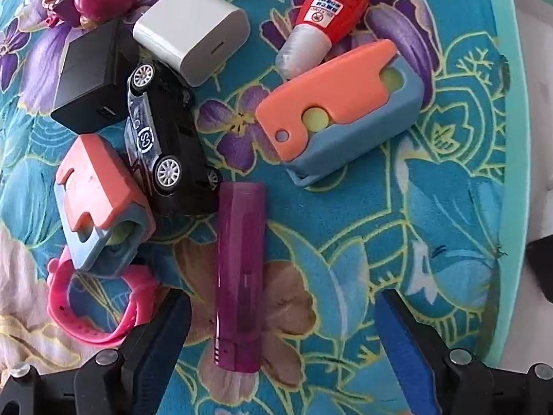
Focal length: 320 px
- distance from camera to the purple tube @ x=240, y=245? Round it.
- Roughly 12 cm.
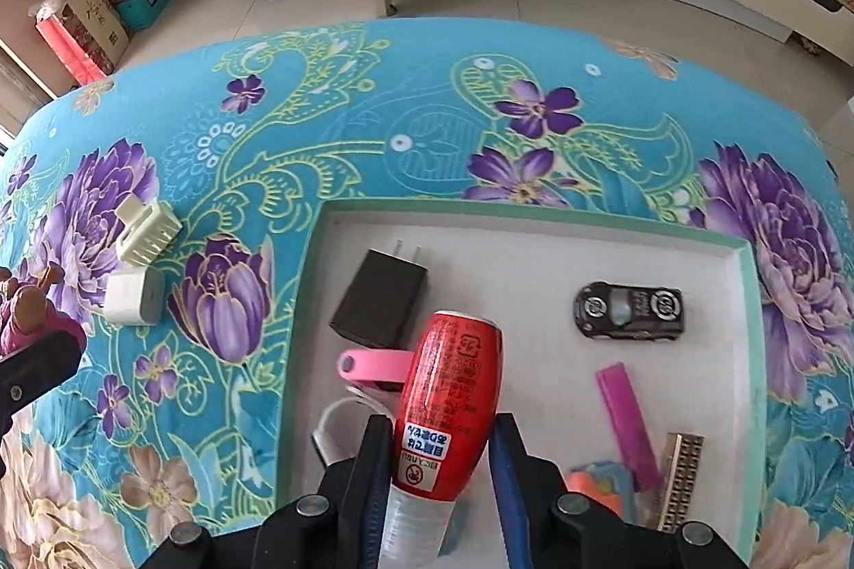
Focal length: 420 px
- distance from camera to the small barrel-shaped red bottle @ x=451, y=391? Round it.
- Roughly 11 cm.
